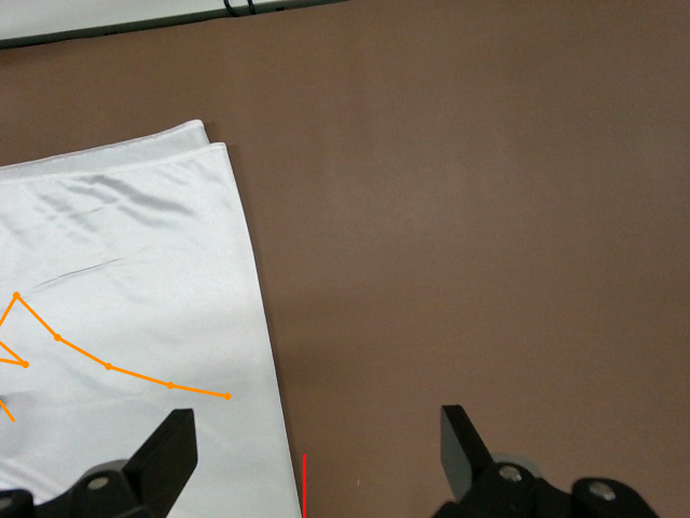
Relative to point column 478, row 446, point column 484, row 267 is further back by 19.7 inches.
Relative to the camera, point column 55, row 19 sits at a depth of 23.5 inches.
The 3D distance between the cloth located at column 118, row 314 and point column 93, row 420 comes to 6.4 inches.
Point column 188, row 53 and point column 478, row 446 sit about 25.8 inches from each other.
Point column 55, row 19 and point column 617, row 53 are 32.3 inches apart.
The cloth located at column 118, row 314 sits 24.0 inches from the camera.
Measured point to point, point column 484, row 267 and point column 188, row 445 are 21.4 inches apart.
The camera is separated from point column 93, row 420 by 24.2 inches.
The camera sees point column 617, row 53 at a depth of 24.0 inches.
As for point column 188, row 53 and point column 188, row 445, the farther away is point column 188, row 53.
